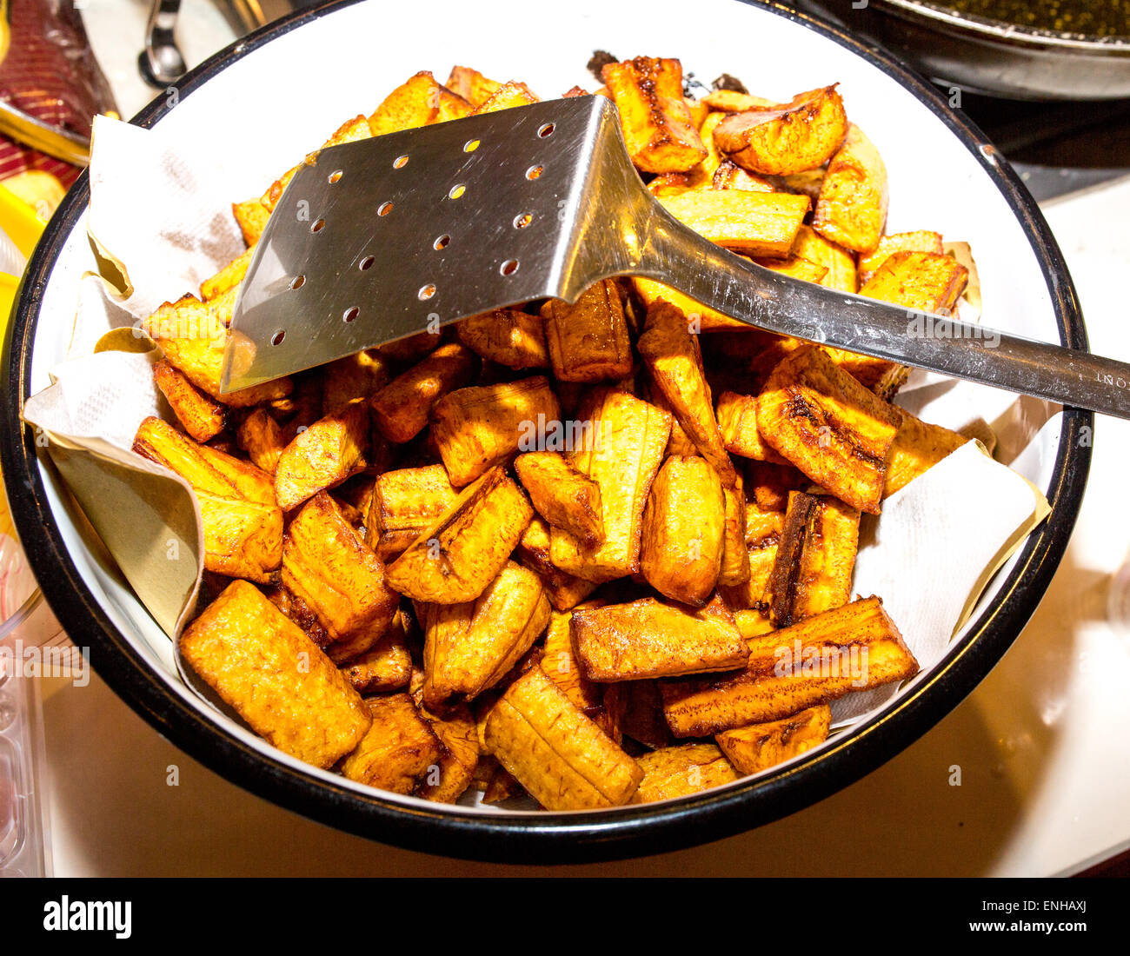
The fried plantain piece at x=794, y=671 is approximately 19 millimeters in width.
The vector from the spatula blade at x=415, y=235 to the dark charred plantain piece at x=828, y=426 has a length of 108 millimeters.
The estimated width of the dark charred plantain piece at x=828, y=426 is 26 millimeters.
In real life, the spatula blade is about 103 millimeters long.
